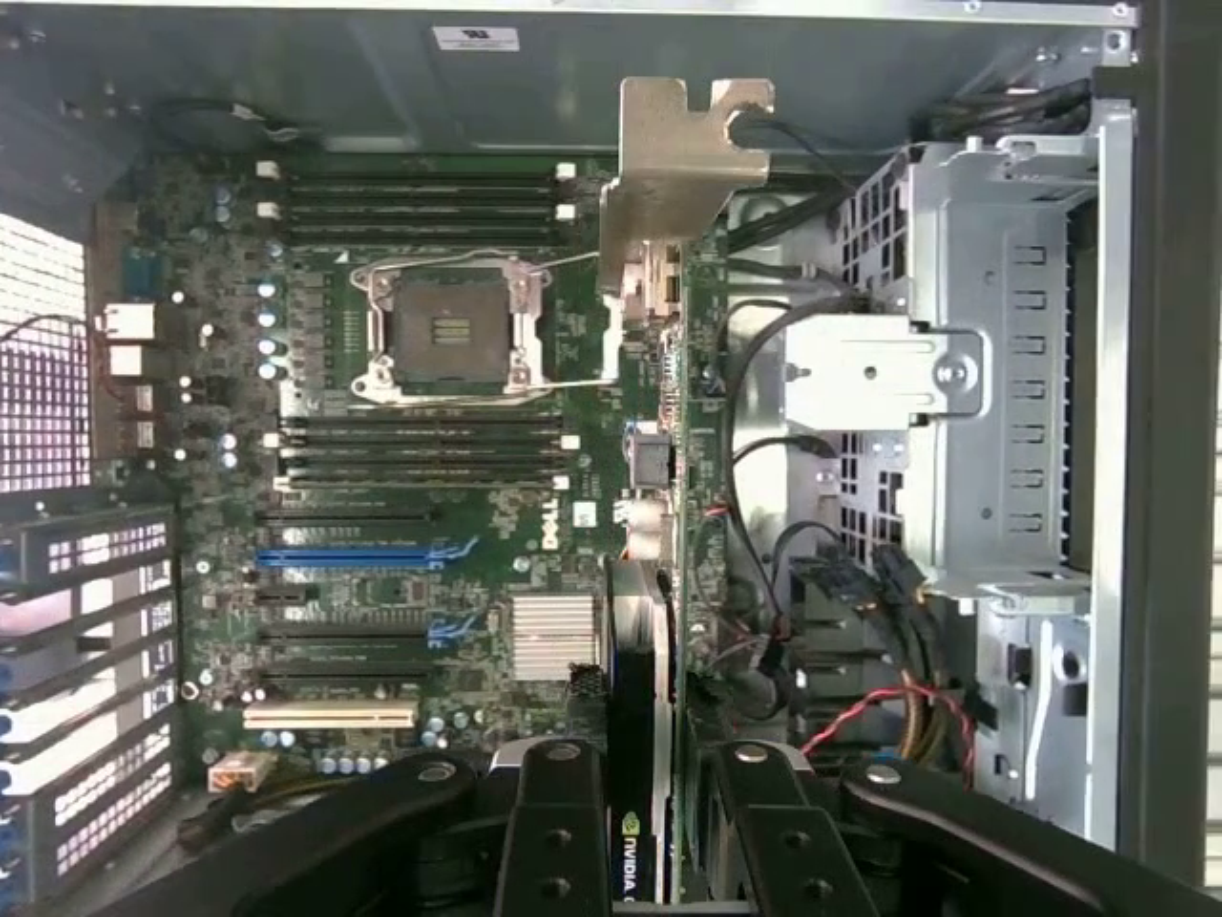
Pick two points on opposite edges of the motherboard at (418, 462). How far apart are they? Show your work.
Real size ≈ 29.2 cm
Edges: (140, 466), (714, 458)
Apparent size = √((714 − 140)² + (466 − 458)²) = 574 px
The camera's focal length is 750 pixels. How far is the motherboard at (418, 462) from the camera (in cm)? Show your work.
Depth = focal length × real size ÷ apparent size = 750 × 29.2 ÷ 574 = 38.2 cm
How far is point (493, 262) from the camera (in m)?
0.385
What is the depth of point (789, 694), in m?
0.356
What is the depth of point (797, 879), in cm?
7.4
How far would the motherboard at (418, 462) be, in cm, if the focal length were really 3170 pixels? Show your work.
Depth = focal length × real size ÷ apparent size = 3170 × 29.2 ÷ 574 = 161.3 cm
